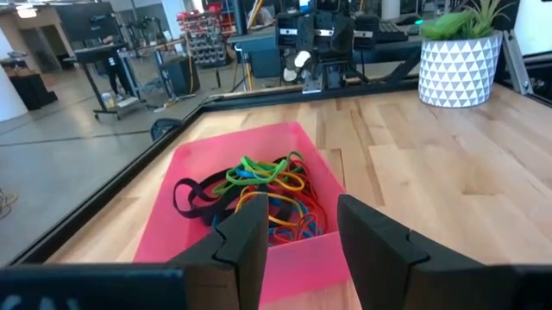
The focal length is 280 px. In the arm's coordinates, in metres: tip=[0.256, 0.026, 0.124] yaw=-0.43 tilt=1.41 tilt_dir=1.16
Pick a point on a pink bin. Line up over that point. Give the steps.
Pink bin: pixel (305, 263)
Where the gripper would land: below the image
Gap right in the image: about -0.005 m
Gap up in the image: about 0.073 m
Image right, in the arm's axes = (cos(yaw), sin(yaw)) = (cos(-0.43), sin(-0.43)) = (0.909, -0.417)
Image up, in the arm's axes = (-sin(yaw), cos(yaw)) = (0.417, 0.909)
Move = gap right * image right + gap up * image up = -0.005 * (0.909, -0.417) + 0.073 * (0.417, 0.909) = (0.026, 0.068) m
Goal = tip + move = (0.256, 0.026) + (0.026, 0.068) = (0.282, 0.094) m
Length of the move = sqrt(0.026^2 + 0.068^2) = 0.073 m
Lined up before the move (within 0.02 m)? 0.073 >= 0.02, so no
